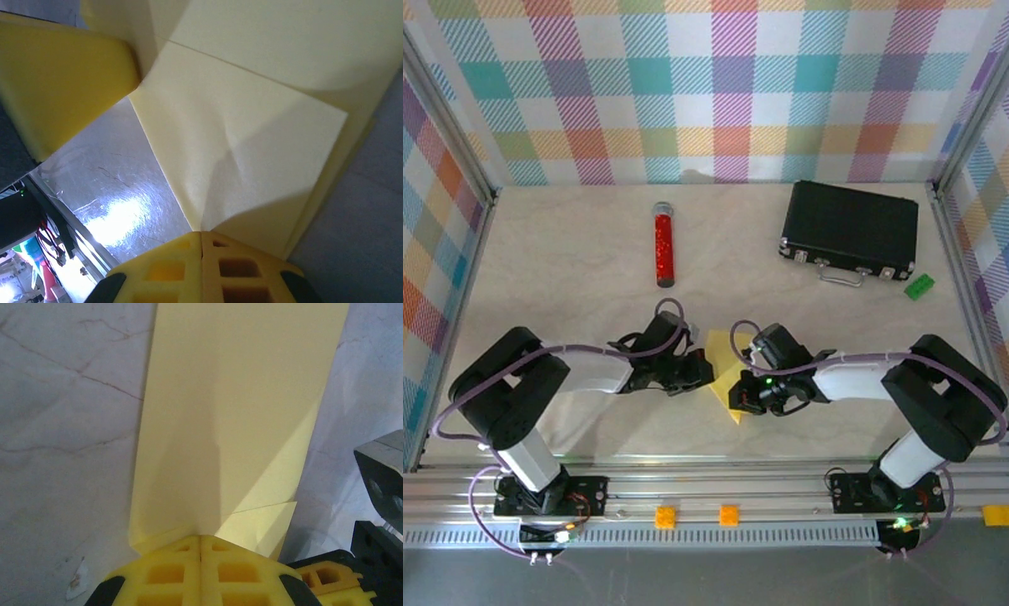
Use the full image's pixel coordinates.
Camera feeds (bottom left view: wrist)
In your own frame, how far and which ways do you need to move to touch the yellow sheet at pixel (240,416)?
Right by 0.6 inches, up by 1.8 inches and forward by 0.8 inches
